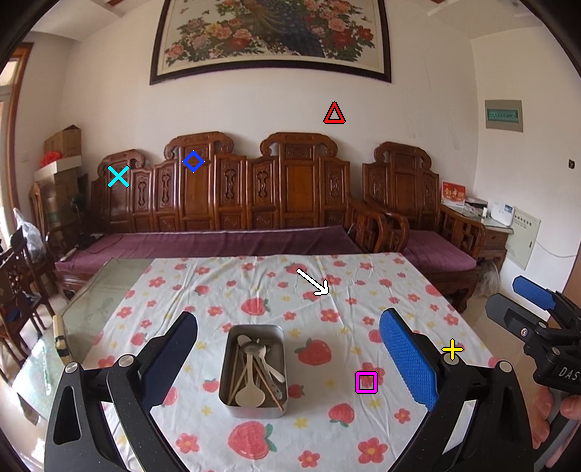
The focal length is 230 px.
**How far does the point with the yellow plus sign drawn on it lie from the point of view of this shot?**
Around 0.42 m.

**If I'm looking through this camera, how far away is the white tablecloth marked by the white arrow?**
Around 0.69 m.

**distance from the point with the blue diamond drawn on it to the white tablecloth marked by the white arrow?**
Around 1.27 m.

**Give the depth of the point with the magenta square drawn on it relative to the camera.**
Around 0.38 m.

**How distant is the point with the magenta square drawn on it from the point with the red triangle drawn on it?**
Around 1.57 m.

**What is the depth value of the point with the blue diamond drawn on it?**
Around 1.41 m.

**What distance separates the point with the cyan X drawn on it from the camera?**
Around 1.37 m.

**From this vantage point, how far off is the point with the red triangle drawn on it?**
Around 1.41 m.

